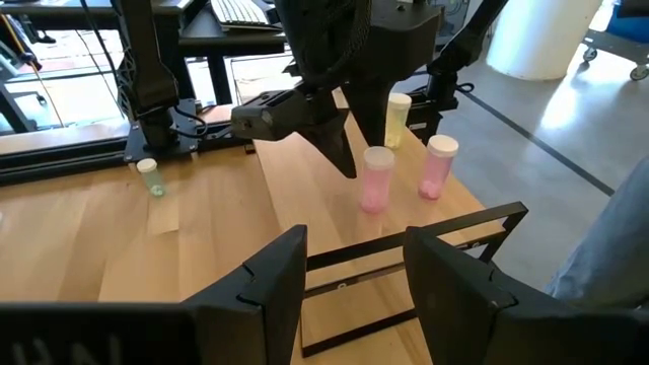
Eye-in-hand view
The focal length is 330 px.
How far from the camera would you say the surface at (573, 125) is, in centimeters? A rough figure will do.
241
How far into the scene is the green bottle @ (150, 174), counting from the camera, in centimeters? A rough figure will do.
51
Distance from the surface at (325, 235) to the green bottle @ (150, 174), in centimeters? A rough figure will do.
36
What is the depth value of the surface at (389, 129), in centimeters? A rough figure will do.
39
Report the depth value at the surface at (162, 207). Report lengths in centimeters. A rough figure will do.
52
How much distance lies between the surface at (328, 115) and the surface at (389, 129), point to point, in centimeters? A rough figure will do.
16
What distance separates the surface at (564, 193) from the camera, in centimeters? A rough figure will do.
184
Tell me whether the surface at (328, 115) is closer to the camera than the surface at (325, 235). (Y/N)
Y
